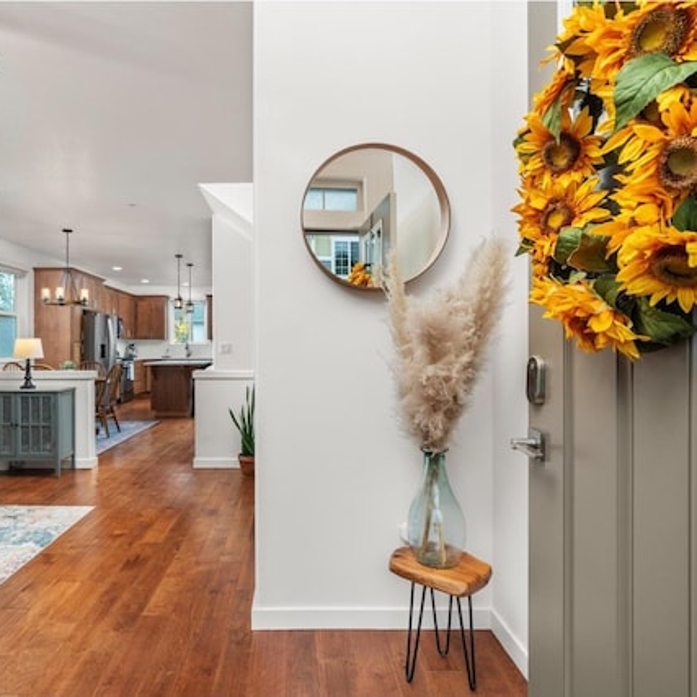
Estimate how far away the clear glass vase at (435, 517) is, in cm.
161.8
